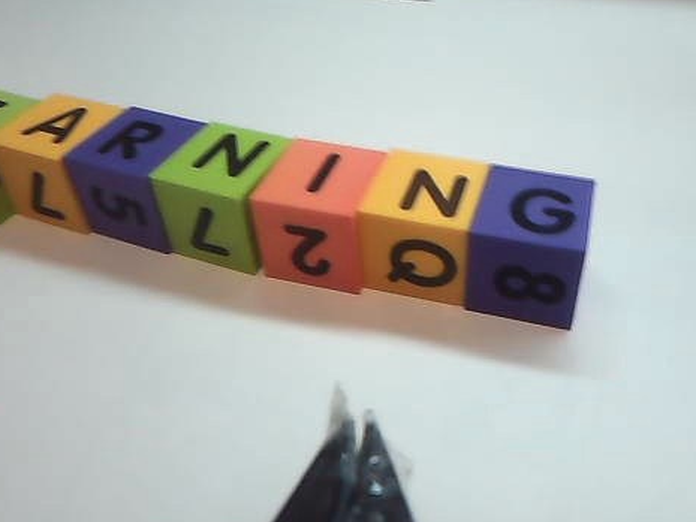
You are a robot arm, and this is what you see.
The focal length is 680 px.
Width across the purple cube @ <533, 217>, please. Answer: 0.048 meters
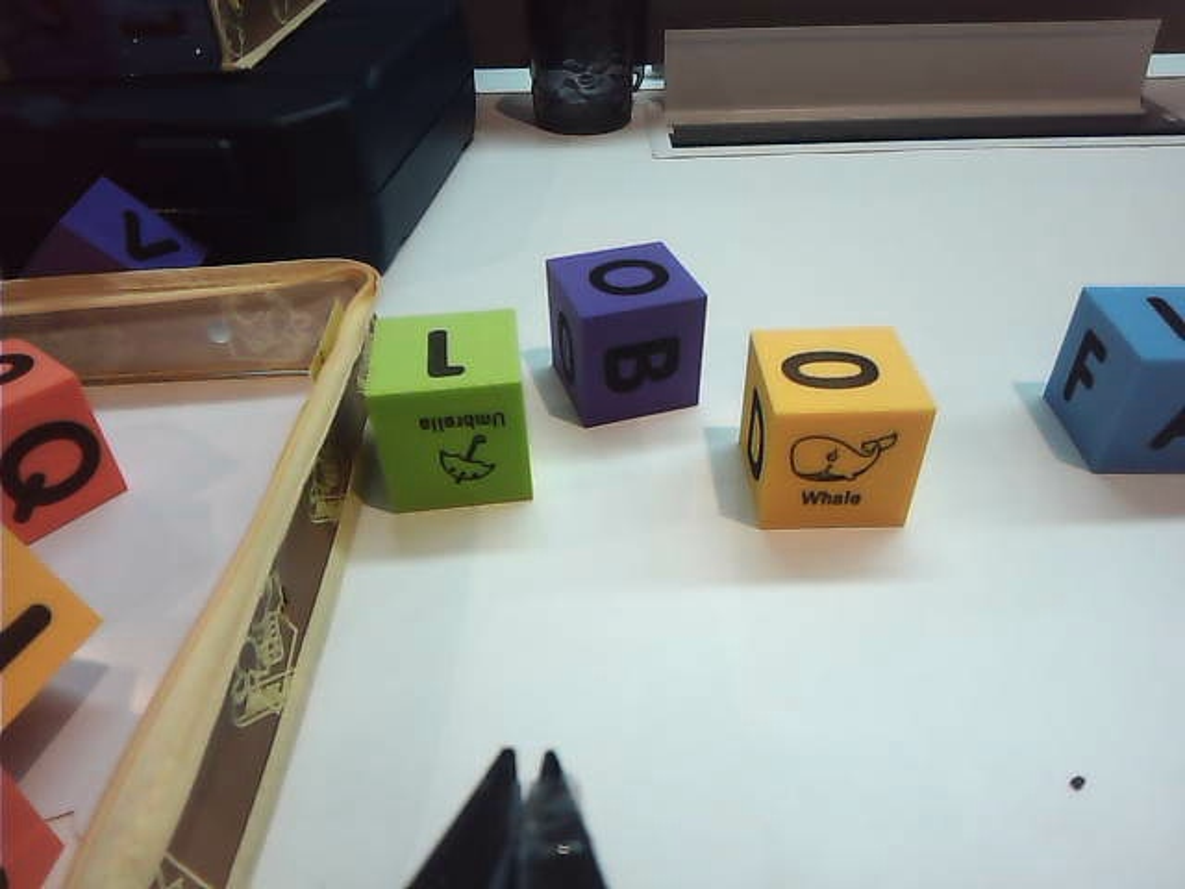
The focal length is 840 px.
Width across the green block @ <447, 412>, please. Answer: 0.049 meters
